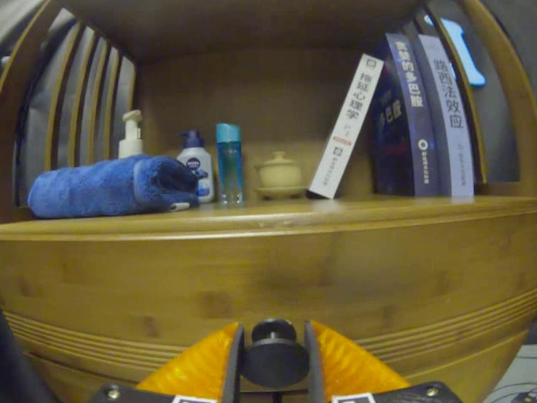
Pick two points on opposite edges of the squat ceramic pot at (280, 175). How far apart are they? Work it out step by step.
Real span ~ 6.6 cm
Opposite edges: (257, 175), (301, 175)
Span in pixels = 301 - 257 = 44 px
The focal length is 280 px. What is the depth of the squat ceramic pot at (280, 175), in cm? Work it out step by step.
Depth = focal length * real span / span in pixels = 280 * 6.6 / 44 = 42.0 cm
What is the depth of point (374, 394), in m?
0.068
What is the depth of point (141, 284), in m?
0.152
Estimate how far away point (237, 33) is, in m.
0.413
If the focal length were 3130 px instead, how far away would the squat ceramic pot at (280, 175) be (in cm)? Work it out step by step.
Depth = focal length * real span / span in pixels = 3130 * 6.6 / 44 = 469.5 cm
